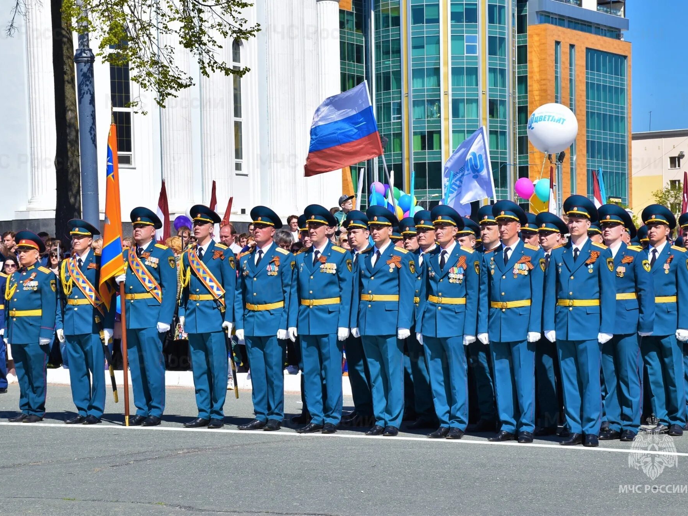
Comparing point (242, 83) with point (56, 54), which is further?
point (242, 83)

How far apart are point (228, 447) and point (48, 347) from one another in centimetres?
285

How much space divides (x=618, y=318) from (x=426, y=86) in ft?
197

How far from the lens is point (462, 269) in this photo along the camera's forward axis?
1033 centimetres

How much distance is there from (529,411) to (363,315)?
1739 mm

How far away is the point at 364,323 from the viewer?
414 inches

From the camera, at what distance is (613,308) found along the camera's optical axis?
9.79 metres

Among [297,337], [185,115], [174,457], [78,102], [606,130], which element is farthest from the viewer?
[606,130]

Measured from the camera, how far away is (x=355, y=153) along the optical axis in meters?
15.5

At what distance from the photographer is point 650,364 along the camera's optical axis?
1068cm

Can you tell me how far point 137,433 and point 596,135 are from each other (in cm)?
7150

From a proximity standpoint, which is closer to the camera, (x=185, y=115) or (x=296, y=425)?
(x=296, y=425)

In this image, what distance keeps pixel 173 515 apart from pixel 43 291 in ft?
16.3

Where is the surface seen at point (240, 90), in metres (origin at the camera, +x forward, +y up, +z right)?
(39.05, 5.70, -3.53)

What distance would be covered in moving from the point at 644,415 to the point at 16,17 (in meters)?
26.1

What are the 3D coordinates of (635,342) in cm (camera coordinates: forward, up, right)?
(1012, -74, 256)

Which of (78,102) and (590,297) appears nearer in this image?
(590,297)

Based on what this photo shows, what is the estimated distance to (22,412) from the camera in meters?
11.6

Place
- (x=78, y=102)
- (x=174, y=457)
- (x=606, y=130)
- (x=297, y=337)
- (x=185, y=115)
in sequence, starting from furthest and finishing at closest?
(x=606, y=130), (x=185, y=115), (x=78, y=102), (x=297, y=337), (x=174, y=457)

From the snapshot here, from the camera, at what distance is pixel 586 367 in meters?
9.81

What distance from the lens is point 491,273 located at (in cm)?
1025

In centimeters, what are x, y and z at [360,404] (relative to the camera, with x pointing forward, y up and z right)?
(1108, -141, 16)

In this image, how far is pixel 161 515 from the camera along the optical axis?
278 inches
